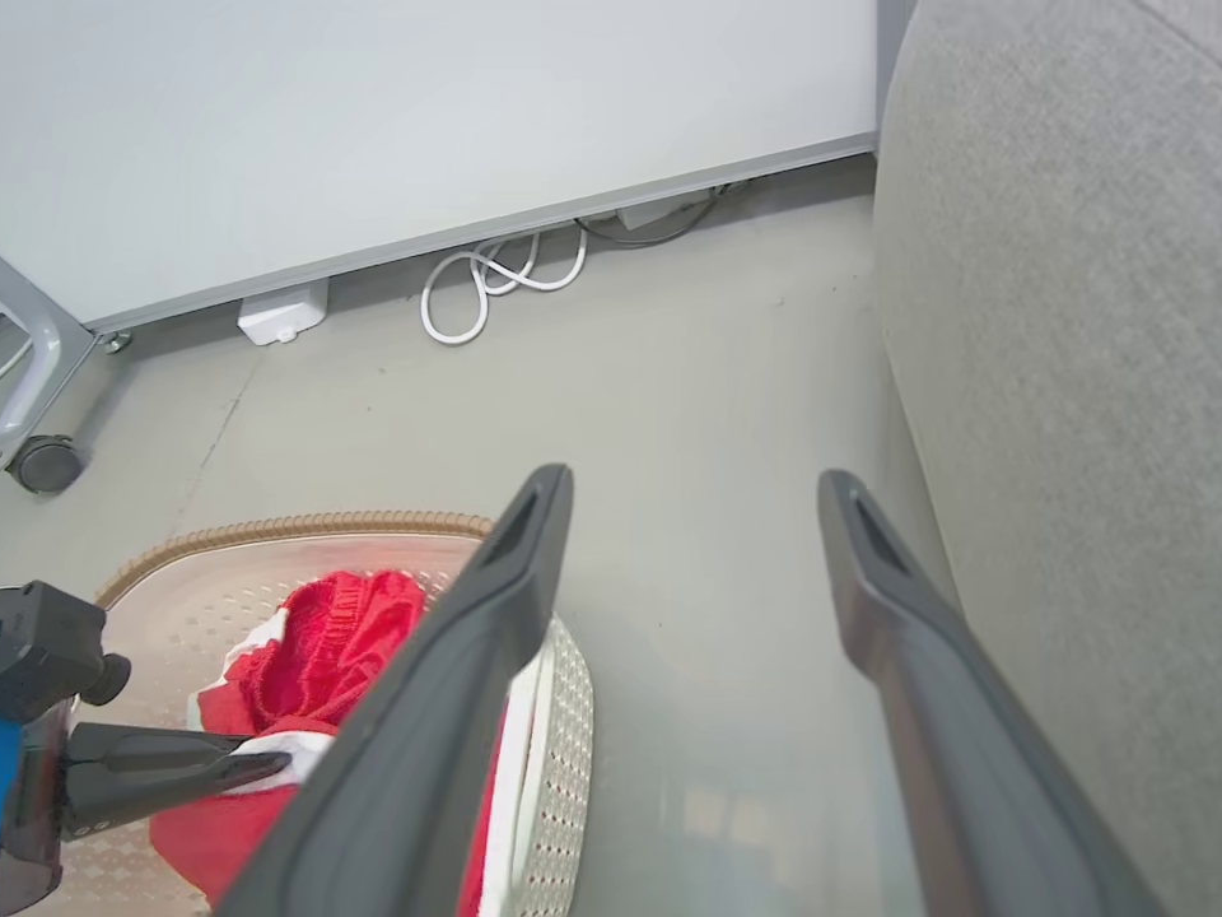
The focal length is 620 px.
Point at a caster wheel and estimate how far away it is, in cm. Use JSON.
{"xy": [46, 465], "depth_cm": 63.7}
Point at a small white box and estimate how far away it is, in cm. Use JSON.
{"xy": [280, 312], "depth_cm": 71.8}
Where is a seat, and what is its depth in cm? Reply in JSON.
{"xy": [1162, 383], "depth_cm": 13.5}
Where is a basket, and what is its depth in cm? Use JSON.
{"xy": [311, 525], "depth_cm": 34.4}
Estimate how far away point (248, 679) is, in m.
0.33
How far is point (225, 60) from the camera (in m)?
0.50
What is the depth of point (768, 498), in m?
0.48
